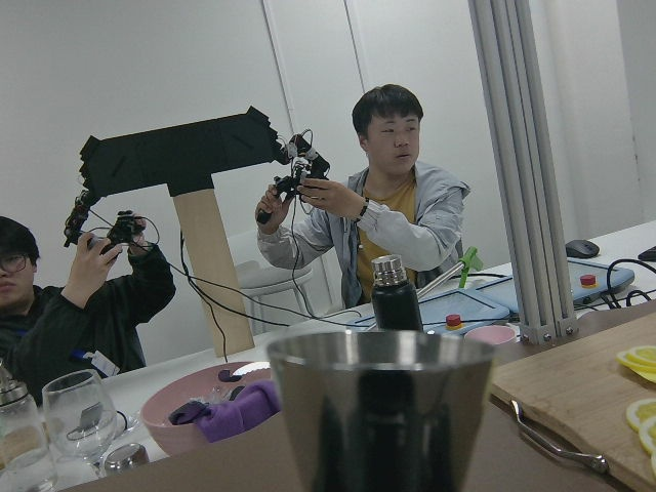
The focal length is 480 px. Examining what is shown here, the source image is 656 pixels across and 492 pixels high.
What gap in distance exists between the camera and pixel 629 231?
145.3 centimetres

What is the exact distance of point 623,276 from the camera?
0.997m

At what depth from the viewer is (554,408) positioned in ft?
1.434

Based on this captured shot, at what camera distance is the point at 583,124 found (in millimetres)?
2330

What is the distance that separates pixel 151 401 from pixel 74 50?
6.492 ft

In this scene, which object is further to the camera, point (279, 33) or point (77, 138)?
point (279, 33)

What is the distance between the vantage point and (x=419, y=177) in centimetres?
139.0

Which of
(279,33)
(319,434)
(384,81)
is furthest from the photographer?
(384,81)

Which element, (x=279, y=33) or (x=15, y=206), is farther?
(x=279, y=33)

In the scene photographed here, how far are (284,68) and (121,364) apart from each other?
1664 mm

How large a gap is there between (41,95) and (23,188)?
0.416m

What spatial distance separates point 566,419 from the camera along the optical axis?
0.418 metres

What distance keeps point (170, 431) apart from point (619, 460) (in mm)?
505

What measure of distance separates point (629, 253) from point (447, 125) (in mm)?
1555

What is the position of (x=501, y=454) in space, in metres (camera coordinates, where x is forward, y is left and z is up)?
(0.415, -0.151, -0.180)

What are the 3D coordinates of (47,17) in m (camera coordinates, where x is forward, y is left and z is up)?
(2.071, 1.229, 1.010)

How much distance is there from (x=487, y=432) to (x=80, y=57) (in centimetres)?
233.2

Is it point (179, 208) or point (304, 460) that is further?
point (179, 208)

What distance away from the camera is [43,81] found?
209.2 centimetres

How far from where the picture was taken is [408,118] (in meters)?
1.288

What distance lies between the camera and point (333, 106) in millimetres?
2445

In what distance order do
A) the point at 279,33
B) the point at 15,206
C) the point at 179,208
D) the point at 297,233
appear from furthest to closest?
the point at 279,33
the point at 15,206
the point at 297,233
the point at 179,208

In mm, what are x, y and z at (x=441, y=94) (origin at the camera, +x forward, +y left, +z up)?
(2586, -610, 835)
